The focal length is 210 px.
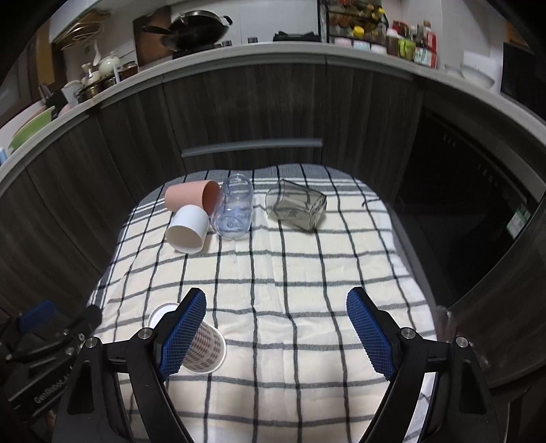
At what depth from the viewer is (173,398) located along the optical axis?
186mm

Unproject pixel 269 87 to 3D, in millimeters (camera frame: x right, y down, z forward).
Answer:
(-26, -521, 617)

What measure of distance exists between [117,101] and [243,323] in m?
0.965

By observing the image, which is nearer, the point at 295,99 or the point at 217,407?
the point at 217,407

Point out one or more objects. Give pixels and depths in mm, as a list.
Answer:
- cup (205, 344): 196 mm

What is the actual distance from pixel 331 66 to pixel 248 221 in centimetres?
63.6

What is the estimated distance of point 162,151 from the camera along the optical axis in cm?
78.2

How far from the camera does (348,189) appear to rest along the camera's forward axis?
1.502ft

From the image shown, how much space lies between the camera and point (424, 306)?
0.847 ft

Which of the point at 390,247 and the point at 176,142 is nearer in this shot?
the point at 390,247

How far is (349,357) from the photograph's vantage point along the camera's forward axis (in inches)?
8.86

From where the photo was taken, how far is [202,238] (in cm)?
33.2

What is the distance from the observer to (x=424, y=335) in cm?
22.7

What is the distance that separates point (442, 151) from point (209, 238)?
799 mm

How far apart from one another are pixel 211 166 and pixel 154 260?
2.051 ft

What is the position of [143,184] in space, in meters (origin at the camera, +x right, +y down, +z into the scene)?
(-0.679, -0.254, 0.900)

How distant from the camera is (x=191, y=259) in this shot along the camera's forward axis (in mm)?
346
